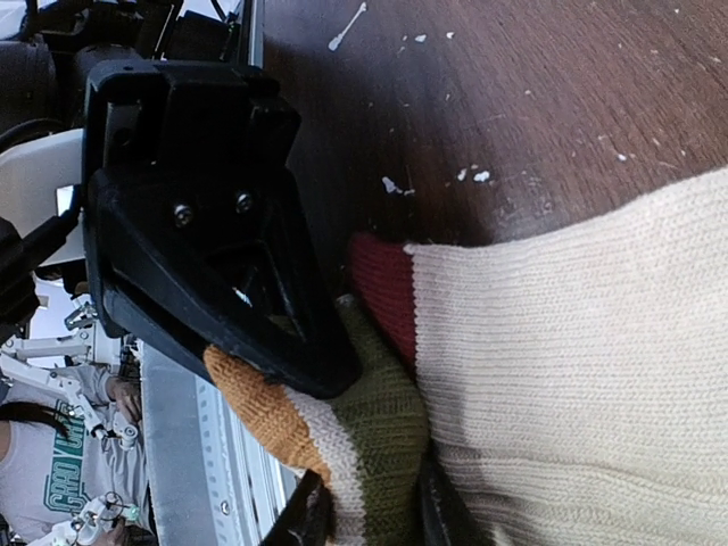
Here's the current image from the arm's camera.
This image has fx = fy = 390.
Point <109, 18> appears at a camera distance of 142 mm.
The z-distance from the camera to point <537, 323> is 80 mm.
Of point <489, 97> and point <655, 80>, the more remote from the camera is point <489, 97>.
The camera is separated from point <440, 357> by 93 mm.
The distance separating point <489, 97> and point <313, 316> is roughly 77 mm.
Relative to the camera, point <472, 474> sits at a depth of 84 mm.
